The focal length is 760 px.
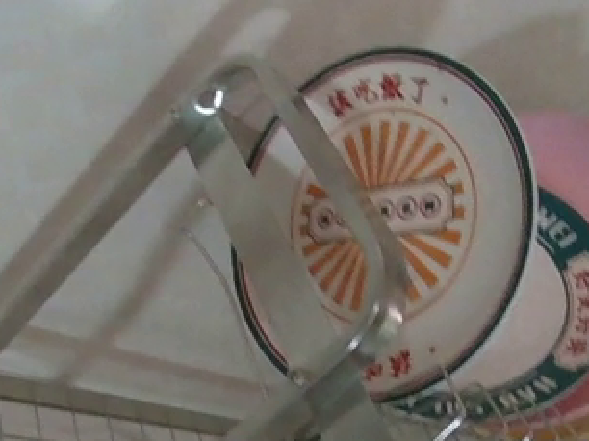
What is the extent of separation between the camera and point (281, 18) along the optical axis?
515 millimetres

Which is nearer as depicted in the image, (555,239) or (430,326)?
(430,326)

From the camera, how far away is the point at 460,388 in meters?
0.422

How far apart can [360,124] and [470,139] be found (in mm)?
66

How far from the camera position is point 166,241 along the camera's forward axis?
24.86 inches

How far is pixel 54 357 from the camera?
2.256ft

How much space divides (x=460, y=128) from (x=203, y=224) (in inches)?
12.28

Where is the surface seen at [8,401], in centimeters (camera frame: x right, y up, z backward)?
(-24.0, -15.2, -60.3)

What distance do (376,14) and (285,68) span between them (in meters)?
0.072

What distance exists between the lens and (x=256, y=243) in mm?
393

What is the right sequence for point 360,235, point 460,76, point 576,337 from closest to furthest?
point 360,235 → point 460,76 → point 576,337

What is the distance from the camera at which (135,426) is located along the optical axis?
724 millimetres

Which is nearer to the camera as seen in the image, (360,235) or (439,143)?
(360,235)

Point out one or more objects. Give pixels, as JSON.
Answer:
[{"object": "orange-centred plate", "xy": [382, 207]}]

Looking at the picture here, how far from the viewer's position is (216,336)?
75.8 cm

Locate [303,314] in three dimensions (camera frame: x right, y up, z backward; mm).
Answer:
(3, -45, -359)

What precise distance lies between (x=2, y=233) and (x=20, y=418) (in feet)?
0.542

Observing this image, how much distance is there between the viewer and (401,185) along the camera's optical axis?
38.9 centimetres
